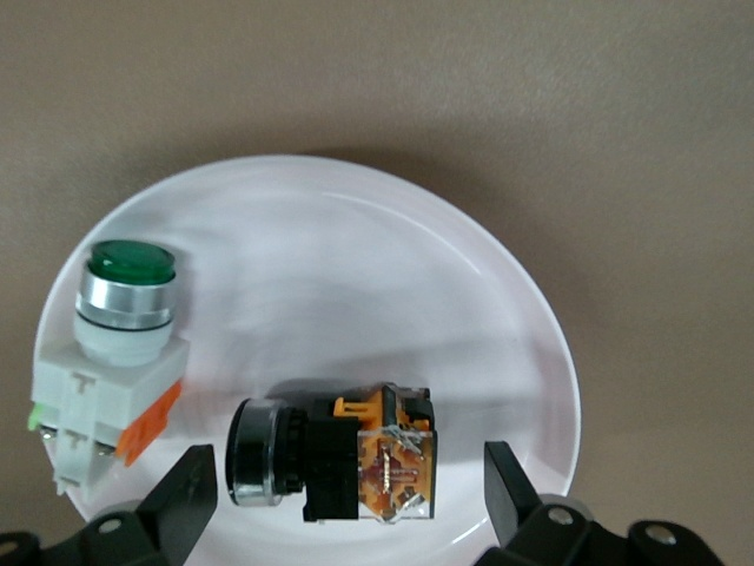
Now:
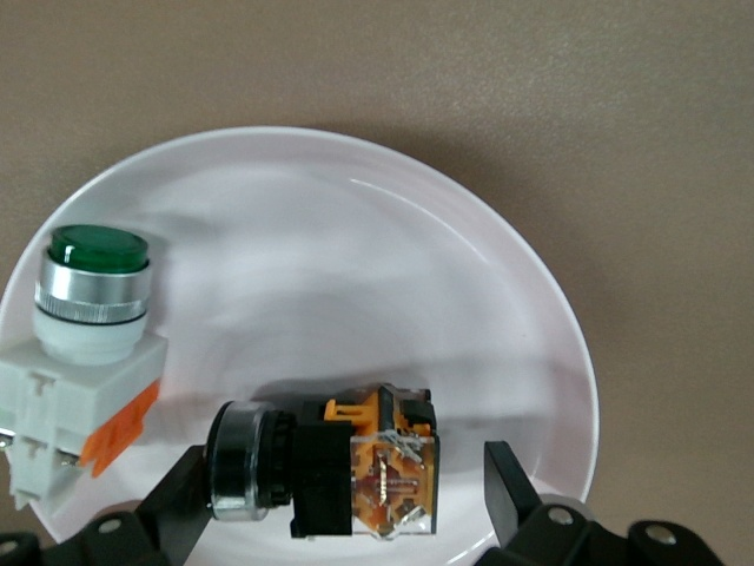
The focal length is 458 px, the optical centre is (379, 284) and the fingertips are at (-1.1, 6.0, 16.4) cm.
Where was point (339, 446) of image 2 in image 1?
[346, 440]
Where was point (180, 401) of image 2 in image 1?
[201, 398]
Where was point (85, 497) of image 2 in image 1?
[118, 484]
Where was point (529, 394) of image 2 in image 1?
[518, 391]
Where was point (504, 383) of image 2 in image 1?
[496, 381]
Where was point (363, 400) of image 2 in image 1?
[368, 398]
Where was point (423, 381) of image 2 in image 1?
[423, 380]
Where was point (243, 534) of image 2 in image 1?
[260, 518]
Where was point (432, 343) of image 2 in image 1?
[431, 346]
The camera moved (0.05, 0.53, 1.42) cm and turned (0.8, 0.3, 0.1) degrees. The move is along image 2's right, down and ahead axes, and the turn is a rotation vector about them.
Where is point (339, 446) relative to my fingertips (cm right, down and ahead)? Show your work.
Match in image 1: (346, 440)
Lens distortion: small
With the camera's turn undone = (346, 440) rotated by (-0.8, -0.3, -0.1) degrees = (344, 447)
Disparity in x = 344 - 339 = 5 px, too small to triangulate
Depth ≈ 13.1 cm
Right of the camera = (x - centre x) · depth / focal length = (339 - 379) · 13.1 / 458 = -1.1 cm
Down from the camera = (y - centre y) · depth / focal length = (446 - 284) · 13.1 / 458 = 4.6 cm
Offset = (right, down, depth) - fingertips = (-1.1, 4.6, 13.1) - (-1.1, 6.0, 16.4) = (0.0, -1.4, -3.3) cm
If I closed now, would that point be between the fingertips? maybe
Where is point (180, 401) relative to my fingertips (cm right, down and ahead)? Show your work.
Match in image 1: (201, 398)
Lens distortion: small
With the camera's turn undone = (201, 398) rotated by (-0.8, -0.3, -0.1) degrees = (198, 405)
Disparity in x = 198 - 180 = 18 px
Pixels from centre = 198 - 379 = -181 px
Depth = (focal length · move right - pixels from centre · move ahead) / disparity = (458 · 0.05 - (-181) · 1.42) / 18 = (22.9 - (-257.02)) / 18 = 279.92 / 18 = 15.6 cm
Right of the camera = (x - centre x) · depth / focal length = (180 - 379) · 15.6 / 458 = -6.8 cm
Down from the camera = (y - centre y) · depth / focal length = (401 - 284) · 15.6 / 458 = 4.0 cm
Offset = (right, down, depth) - fingertips = (-6.8, 4.0, 15.6) - (-1.1, 6.0, 16.4) = (-5.7, -2.0, -0.8) cm
If I closed now, would that point be between the fingertips? no
